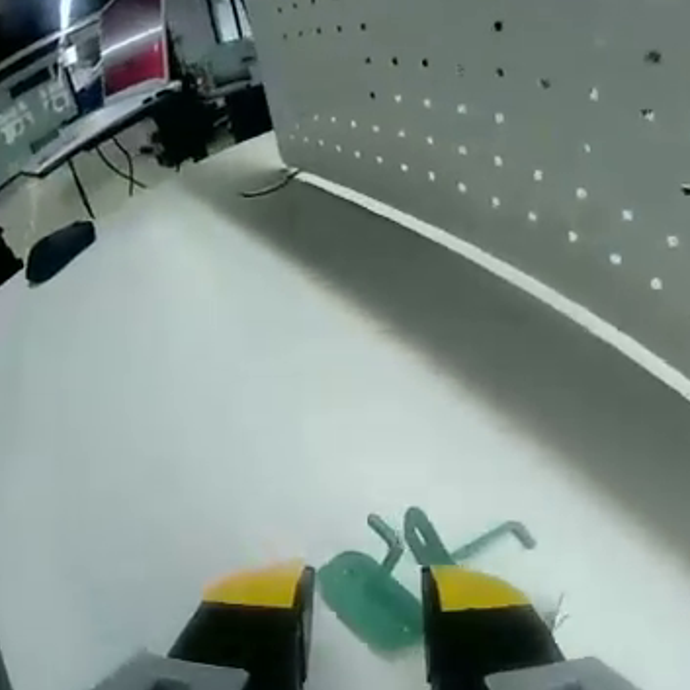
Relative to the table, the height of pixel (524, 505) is 0.0cm.
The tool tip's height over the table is 2.7cm.
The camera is 16.1cm above the table.
